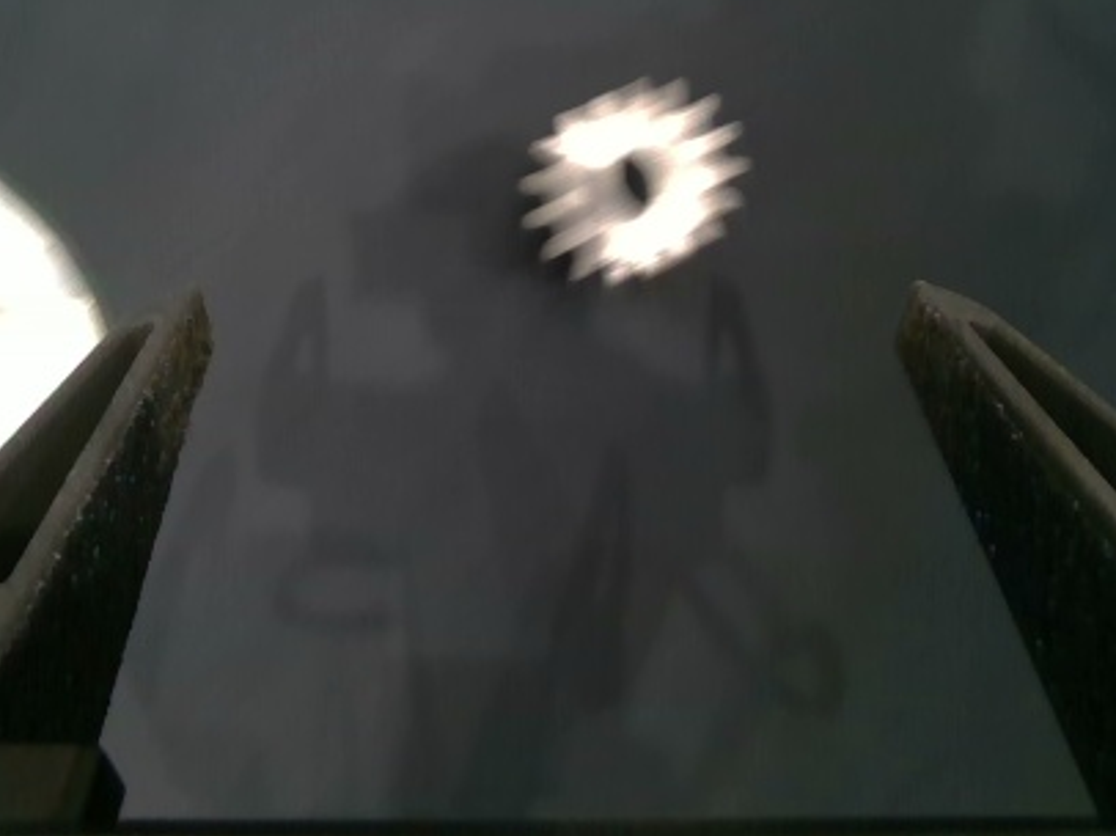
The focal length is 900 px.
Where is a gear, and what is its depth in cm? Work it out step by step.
Location: (633, 133)
Endpoints: (595, 99), (671, 264)
Span in pixels = √((671 − 595)² + (264 − 99)²) = 182 px
True span ≈ 4.1 cm
Depth = focal length × true span / span in pixels = 900 × 4.1 / 182 = 20.3 cm
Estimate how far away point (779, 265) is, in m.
0.225
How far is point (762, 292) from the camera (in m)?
0.227
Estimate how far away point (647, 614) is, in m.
0.242
